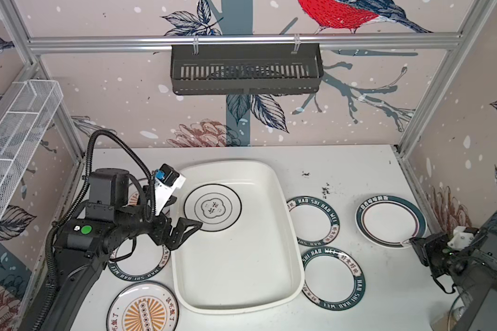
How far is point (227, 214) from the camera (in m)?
1.045
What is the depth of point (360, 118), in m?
1.184
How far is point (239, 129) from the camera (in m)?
1.219
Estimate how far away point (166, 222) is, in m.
0.634
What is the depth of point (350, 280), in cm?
91.1
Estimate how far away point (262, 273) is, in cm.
91.8
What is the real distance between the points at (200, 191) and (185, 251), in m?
0.204
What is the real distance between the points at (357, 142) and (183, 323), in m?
0.869
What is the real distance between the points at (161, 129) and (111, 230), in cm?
72.6
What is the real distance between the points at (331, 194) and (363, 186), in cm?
11.7
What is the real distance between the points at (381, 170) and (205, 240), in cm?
65.9
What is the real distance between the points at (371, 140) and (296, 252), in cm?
61.2
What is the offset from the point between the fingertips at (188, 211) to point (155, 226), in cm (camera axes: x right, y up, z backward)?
-5.3, -2.0, 8.8
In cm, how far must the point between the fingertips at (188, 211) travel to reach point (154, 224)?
11.0
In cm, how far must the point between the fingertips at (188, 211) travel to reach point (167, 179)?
13.8
